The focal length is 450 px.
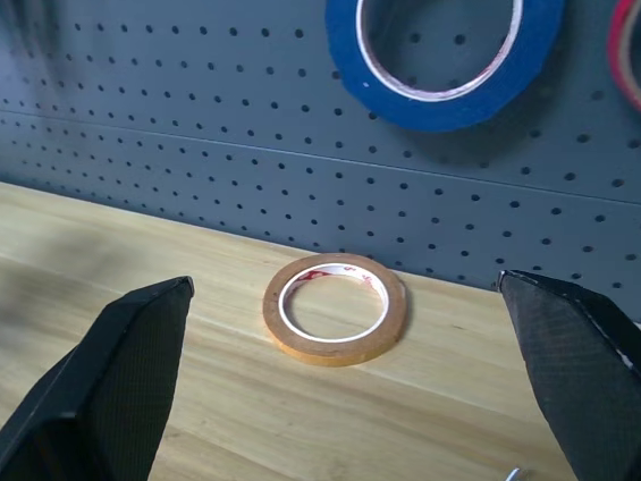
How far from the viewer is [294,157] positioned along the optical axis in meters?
0.362

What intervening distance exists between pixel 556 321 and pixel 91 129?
466 millimetres

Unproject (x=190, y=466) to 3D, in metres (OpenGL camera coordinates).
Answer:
(-0.073, -0.126, -0.241)

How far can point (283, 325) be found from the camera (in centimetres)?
31.5

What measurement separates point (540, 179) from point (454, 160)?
55mm

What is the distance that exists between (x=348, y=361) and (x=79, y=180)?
0.387 meters

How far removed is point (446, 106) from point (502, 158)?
0.056 metres

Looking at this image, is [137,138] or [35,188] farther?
[35,188]

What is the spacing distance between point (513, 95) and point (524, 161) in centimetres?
5.3

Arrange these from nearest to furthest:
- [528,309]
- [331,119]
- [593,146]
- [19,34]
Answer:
[528,309] < [593,146] < [331,119] < [19,34]

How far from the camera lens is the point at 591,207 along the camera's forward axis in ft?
0.947

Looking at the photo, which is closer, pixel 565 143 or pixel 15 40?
pixel 565 143

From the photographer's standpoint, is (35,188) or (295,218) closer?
(295,218)

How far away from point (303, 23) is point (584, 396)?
0.909 feet

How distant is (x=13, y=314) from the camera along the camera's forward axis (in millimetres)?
352

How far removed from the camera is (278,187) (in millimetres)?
389

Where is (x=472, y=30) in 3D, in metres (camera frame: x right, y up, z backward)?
(0.084, 0.116, -0.250)

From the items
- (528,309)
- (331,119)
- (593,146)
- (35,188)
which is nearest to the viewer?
(528,309)

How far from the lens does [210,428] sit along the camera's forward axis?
260mm

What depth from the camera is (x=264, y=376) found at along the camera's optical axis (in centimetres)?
29.2

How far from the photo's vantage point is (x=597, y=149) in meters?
0.265

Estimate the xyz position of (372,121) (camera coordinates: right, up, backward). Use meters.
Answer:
(0.036, 0.082, -0.313)

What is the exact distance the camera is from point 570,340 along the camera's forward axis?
0.079 meters
